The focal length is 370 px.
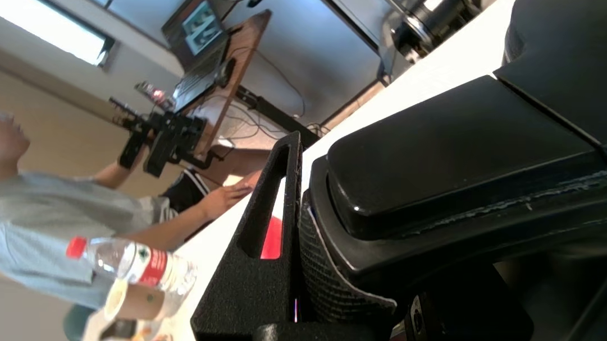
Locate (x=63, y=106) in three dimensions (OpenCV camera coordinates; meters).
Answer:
(-1.876, -0.504, 2.857)

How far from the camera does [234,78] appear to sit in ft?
3.758

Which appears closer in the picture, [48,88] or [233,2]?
[233,2]

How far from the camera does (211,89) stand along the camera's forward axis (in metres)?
1.219

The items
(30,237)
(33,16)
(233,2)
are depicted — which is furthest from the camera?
(33,16)

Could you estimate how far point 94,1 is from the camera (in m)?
1.513

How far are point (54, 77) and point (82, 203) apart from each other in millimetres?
2627

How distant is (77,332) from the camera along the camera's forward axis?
1.086 meters

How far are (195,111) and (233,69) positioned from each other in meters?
0.205

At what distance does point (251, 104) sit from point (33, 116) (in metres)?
2.023

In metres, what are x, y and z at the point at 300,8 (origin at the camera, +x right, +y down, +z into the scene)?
(-0.015, -0.721, 1.600)

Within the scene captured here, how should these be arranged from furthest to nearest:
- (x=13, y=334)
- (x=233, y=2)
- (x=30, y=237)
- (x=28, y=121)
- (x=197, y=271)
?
1. (x=28, y=121)
2. (x=13, y=334)
3. (x=233, y=2)
4. (x=30, y=237)
5. (x=197, y=271)

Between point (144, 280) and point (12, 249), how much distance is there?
1.594 feet

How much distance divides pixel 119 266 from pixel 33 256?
1.474 feet

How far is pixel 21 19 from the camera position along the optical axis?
125.82 inches

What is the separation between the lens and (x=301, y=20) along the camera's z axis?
164.8 cm

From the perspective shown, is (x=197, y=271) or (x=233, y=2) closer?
(x=197, y=271)

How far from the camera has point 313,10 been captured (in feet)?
5.290

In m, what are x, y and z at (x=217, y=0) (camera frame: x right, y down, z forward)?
(-0.312, -0.617, 1.314)

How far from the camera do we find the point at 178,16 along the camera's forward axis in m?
1.425

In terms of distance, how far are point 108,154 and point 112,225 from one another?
2.042 m

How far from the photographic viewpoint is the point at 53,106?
9.107 feet

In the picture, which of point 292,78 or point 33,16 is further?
point 33,16
